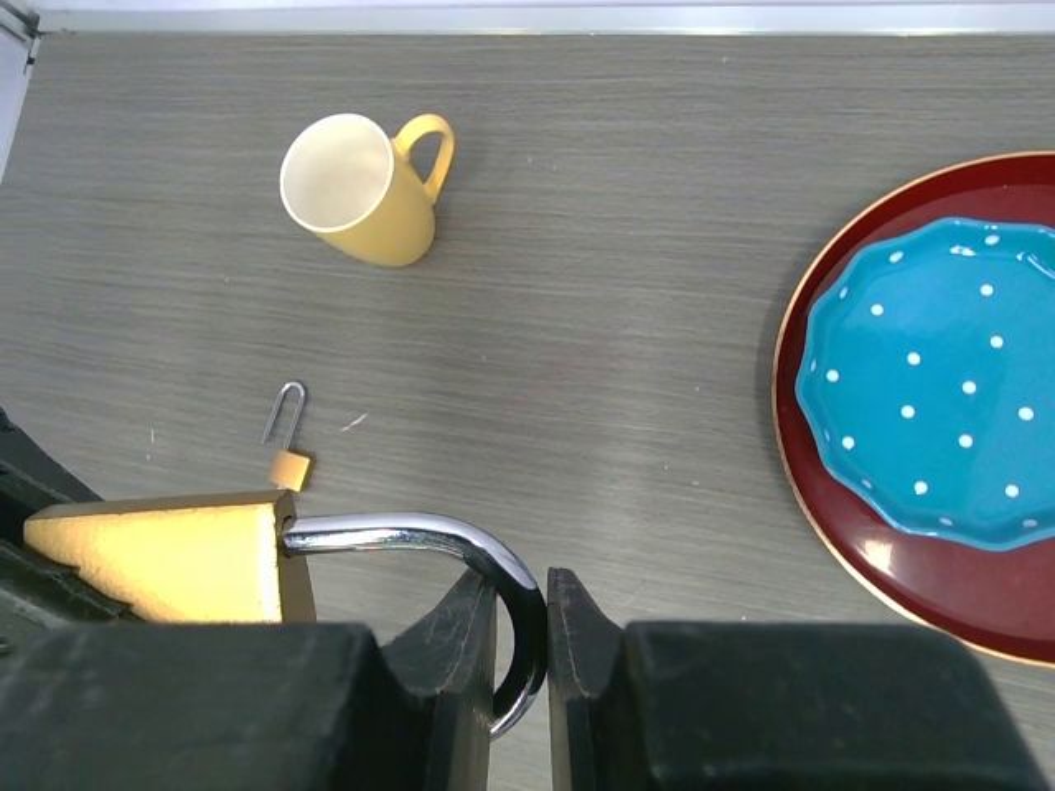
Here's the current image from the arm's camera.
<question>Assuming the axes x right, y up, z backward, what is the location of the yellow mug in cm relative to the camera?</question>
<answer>-12.1, 14.1, -43.2</answer>
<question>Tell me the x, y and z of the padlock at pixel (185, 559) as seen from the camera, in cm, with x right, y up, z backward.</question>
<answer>-6.6, -3.2, -12.3</answer>
